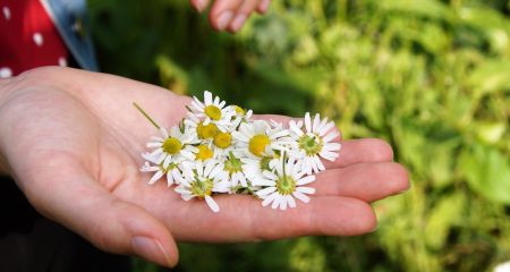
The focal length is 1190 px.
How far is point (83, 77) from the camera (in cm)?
44.5
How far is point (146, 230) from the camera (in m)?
0.354
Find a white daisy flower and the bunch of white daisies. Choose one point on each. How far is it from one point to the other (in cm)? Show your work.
White daisy flower: at (314, 142), depth ≈ 45.0 cm
Bunch of white daisies: at (239, 154), depth ≈ 44.7 cm
Offset across the image ≈ 2.9 cm
Depth offset = 45.0 − 44.7 = 0.3 cm
Total distance = √(offset across the image² + depth offset²) = √(2.9² + 0.3²) = 2.9 cm
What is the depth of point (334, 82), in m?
0.654
